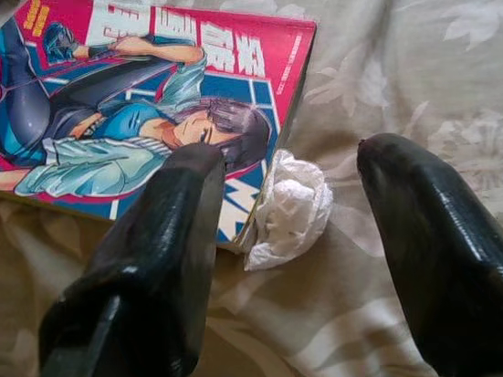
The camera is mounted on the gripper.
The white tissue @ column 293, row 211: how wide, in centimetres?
3.1 cm
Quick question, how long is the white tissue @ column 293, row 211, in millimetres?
50 mm
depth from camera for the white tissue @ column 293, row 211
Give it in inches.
6.4 in
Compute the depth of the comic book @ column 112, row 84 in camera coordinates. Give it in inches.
8.2 in
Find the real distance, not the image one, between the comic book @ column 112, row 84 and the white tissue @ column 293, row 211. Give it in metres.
0.131 m
